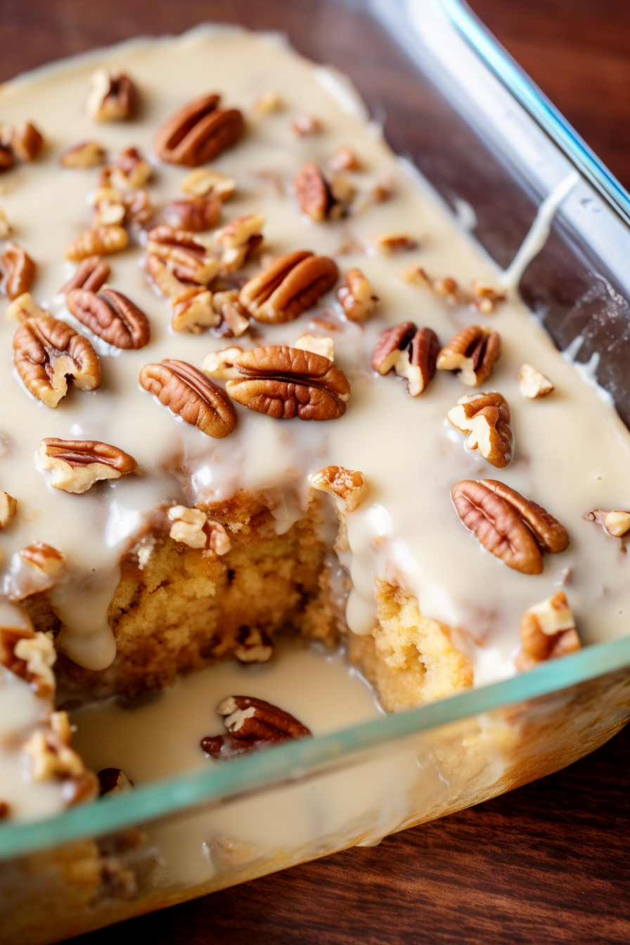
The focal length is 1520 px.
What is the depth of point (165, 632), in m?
0.371
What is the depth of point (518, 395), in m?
0.376
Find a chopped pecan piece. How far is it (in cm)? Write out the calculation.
Position in the image: (289, 384)
Edge pixels: (228, 381), (349, 395)
Apparent size = sqrt((349 - 228)^2 + (395 - 381)^2) = 122 px
Actual size ≈ 2.9 cm
Depth = focal length * actual size / apparent size = 1520 * 2.9 / 122 = 36.1 cm
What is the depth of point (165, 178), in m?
0.412
